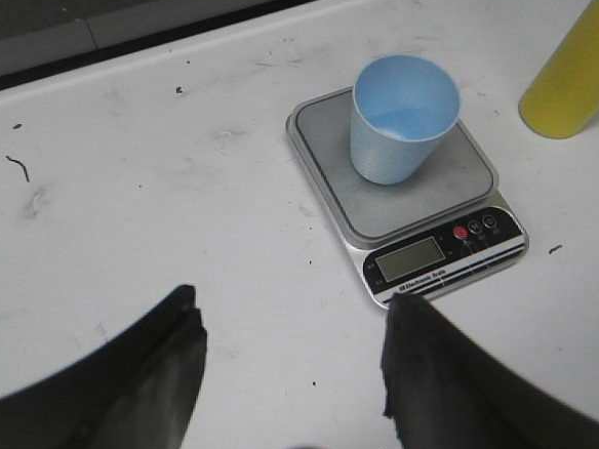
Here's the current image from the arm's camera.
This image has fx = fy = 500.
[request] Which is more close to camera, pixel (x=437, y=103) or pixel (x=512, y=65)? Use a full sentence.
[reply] Out of pixel (x=437, y=103) and pixel (x=512, y=65), closest to the camera is pixel (x=437, y=103).
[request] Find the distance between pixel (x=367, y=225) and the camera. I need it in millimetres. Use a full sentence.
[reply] The distance from the camera to pixel (x=367, y=225) is 398 millimetres.
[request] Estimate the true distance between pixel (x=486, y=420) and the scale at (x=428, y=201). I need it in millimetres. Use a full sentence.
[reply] The distance separating pixel (x=486, y=420) and the scale at (x=428, y=201) is roughly 348 millimetres.
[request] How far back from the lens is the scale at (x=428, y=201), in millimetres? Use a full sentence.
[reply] The distance between the lens and the scale at (x=428, y=201) is 410 millimetres.
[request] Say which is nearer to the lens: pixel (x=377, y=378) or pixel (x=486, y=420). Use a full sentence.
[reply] Of pixel (x=377, y=378) and pixel (x=486, y=420), the lower depth value goes to pixel (x=486, y=420).
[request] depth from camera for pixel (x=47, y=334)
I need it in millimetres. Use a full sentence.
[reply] Pixel (x=47, y=334) lies at roughly 387 millimetres from the camera.
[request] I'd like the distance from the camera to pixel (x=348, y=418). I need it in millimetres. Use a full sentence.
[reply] Seen from the camera, pixel (x=348, y=418) lies at a depth of 372 millimetres.
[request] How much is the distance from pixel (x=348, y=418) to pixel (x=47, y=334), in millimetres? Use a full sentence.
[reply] From pixel (x=348, y=418) to pixel (x=47, y=334) it is 233 millimetres.
